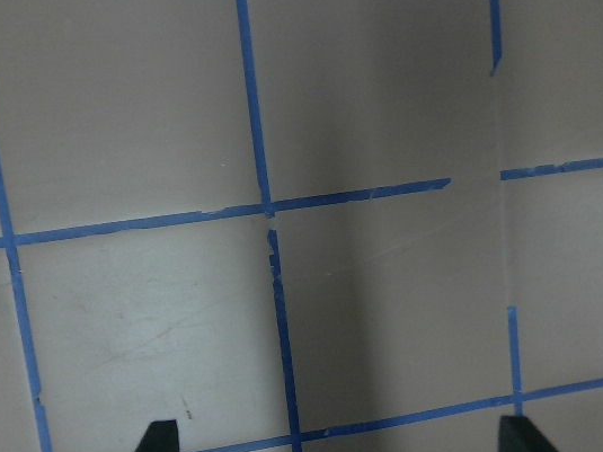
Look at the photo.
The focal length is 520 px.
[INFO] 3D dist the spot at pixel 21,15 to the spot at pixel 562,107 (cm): 52
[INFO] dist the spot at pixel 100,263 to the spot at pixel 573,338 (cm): 50
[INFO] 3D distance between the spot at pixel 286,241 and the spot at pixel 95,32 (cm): 25
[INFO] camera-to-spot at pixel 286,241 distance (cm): 51
